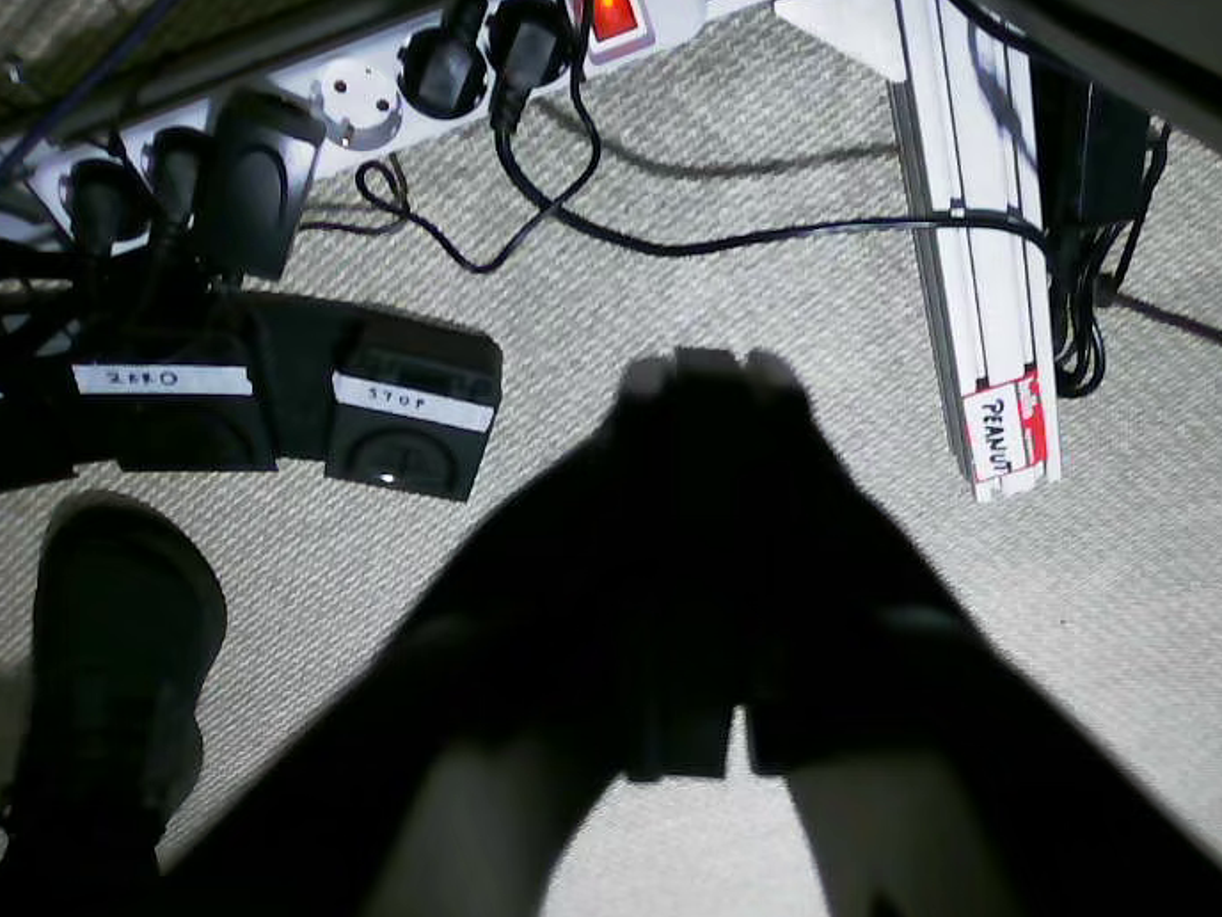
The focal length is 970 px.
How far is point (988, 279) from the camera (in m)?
0.520
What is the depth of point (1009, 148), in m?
0.481
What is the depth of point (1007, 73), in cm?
45.8
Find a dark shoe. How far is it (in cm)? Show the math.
Pixel: (128, 628)
Opposite edges: (95, 847), (145, 508)
Size in pixels = √((145 − 95)² + (847 − 508)²) = 343 px
Real size ≈ 21.6 cm
Depth = focal length × real size ÷ size in pixels = 970 × 21.6 ÷ 343 = 61.1 cm
